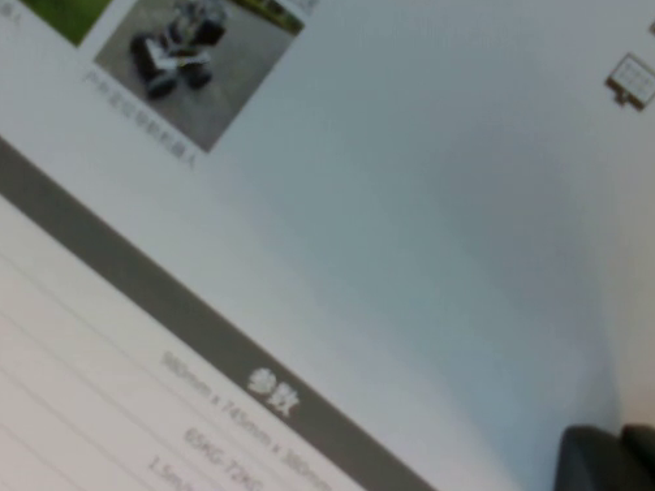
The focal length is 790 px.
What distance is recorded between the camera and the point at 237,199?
13.2cm

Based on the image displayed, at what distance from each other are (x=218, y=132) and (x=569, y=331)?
2.58 inches

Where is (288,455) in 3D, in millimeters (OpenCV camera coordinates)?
(-6, 35, 130)

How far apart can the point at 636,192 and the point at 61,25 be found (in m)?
0.099

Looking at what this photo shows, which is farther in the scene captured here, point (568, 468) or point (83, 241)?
point (83, 241)

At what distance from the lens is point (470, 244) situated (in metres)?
0.128

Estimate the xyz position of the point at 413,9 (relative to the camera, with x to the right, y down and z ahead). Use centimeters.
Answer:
(1.4, -3.8, 13.1)

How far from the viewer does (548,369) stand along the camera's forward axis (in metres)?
0.126

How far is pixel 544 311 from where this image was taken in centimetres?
12.6

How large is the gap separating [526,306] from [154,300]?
6.1cm

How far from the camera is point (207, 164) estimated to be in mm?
133

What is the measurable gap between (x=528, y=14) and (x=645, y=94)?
0.022 metres

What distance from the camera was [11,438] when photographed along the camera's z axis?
13.6cm

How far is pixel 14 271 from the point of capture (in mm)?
137

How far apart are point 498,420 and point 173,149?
0.070 metres

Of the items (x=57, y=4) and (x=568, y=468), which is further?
(x=57, y=4)

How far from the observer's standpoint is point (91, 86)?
0.136 metres

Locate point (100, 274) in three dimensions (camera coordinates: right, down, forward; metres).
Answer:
(-0.039, 0.005, 0.135)

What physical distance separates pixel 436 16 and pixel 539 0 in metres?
0.016

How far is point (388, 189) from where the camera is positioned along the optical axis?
13.0cm
